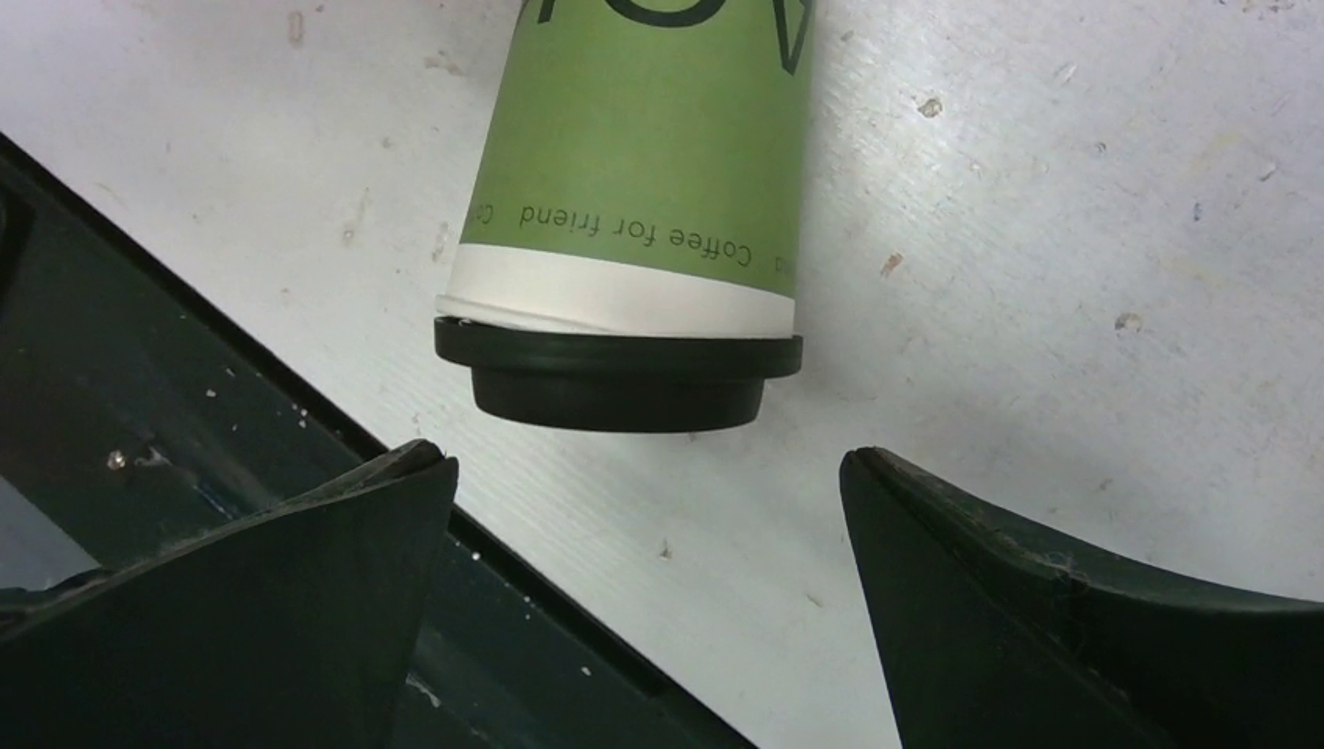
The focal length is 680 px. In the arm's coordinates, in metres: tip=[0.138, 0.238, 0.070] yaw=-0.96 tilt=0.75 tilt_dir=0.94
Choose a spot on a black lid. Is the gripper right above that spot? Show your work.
Black lid: pixel (595, 383)
Where the gripper would land: (709, 396)
Gap right in the picture ≈ -0.005 m
Gap up in the picture ≈ 0.018 m
Picture right, in the arm's axes = (cos(yaw), sin(yaw)) = (cos(-0.96), sin(-0.96)) = (0.574, -0.819)
Picture up, in the arm's axes = (-sin(yaw), cos(yaw)) = (0.819, 0.574)
Move = gap right × picture right + gap up × picture up = -0.005 × (0.574, -0.819) + 0.018 × (0.819, 0.574) = (0.012, 0.014) m
New position = tip + move = (0.138, 0.238) + (0.012, 0.014) = (0.150, 0.252) m
Length of the move = √(0.012² + 0.014²) = 0.018 m
Lined up (within 0.02 m)? 0.018 < 0.02, so yes
